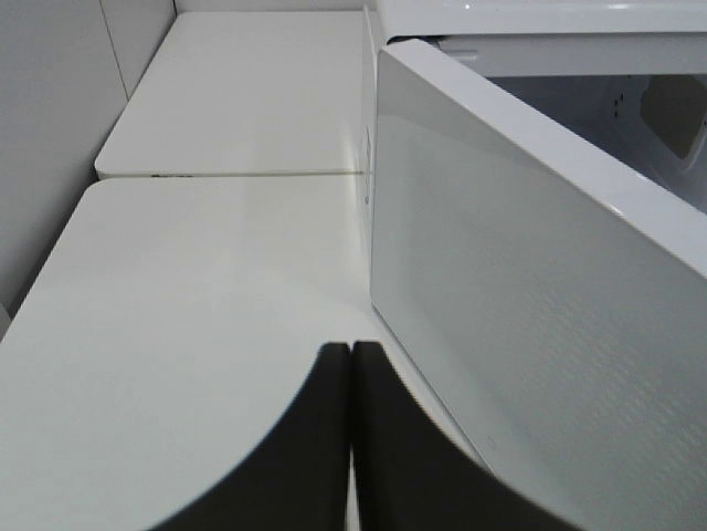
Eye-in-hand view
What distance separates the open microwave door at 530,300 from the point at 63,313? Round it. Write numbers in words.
forty-three centimetres

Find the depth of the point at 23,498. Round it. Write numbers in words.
thirty-eight centimetres

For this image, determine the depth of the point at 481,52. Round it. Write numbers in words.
thirty-five centimetres

